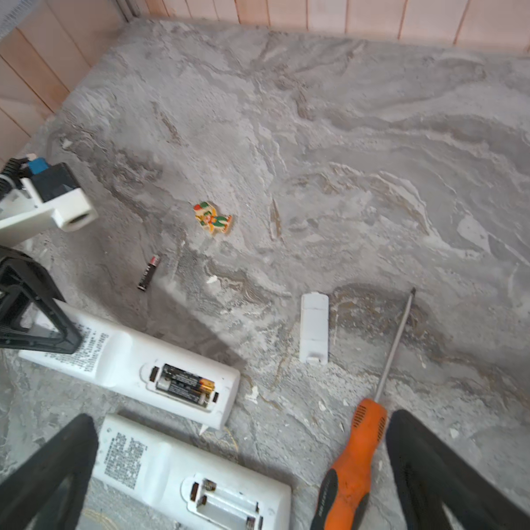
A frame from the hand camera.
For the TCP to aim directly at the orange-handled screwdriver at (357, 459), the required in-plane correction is 9 cm to the right and 13 cm down.
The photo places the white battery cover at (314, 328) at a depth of 27 cm.
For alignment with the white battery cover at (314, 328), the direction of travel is right.
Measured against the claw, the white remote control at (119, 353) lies left.
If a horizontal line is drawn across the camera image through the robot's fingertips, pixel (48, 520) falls below it.
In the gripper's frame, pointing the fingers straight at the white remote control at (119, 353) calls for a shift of 10 cm to the left and 9 cm down.
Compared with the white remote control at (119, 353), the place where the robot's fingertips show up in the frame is lower.
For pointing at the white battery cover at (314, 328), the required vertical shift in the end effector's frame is down.
